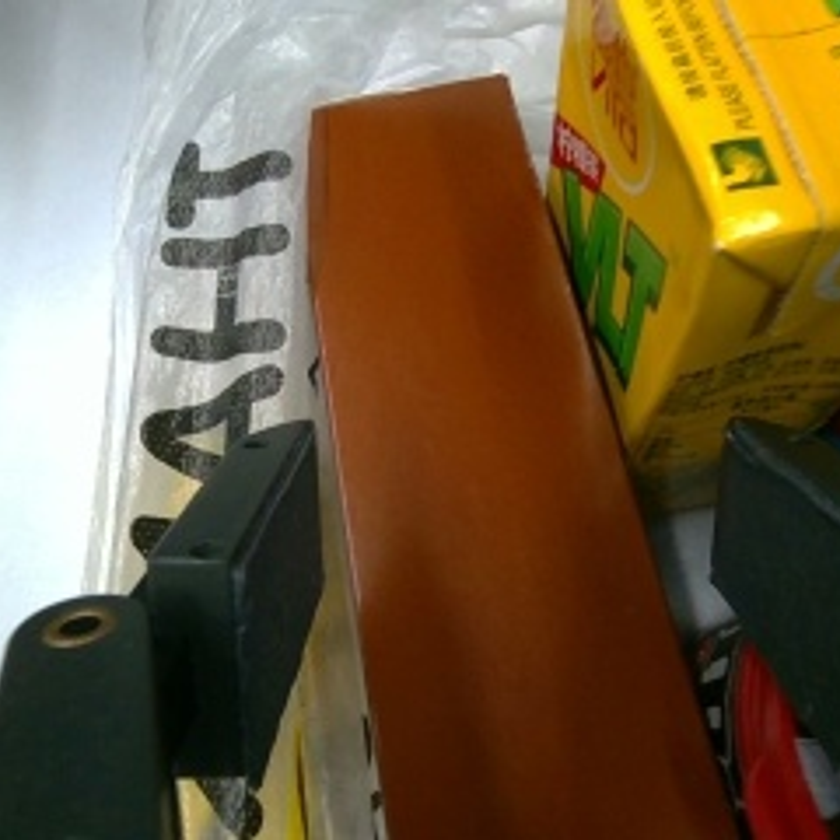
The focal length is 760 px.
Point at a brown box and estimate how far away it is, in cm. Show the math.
Pixel: (467, 435)
Opposite edges: (343, 502), (622, 456)
Apparent size = √((622 - 343)² + (502 - 456)²) = 283 px
True size ≈ 4.7 cm
Depth = focal length · true size / apparent size = 760 · 4.7 / 283 = 12.6 cm
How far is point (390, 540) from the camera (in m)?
0.12
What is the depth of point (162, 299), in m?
0.14
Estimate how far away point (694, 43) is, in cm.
9.1
